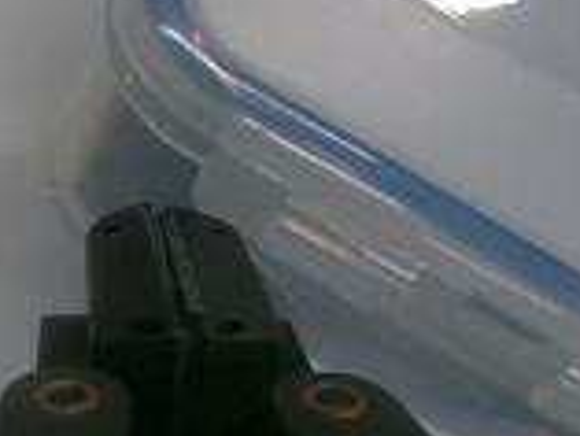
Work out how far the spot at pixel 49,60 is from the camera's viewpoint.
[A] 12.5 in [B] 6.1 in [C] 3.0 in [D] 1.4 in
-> [B]
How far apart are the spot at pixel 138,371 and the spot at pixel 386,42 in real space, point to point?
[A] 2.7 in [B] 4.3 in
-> [B]
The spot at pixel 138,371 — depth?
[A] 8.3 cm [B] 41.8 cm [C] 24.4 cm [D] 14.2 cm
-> [A]
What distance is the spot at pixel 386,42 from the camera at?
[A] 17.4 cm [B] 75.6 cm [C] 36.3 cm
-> [A]
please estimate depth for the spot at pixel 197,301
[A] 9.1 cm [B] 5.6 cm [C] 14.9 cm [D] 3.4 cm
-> [A]
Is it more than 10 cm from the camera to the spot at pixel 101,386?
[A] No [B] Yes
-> [A]
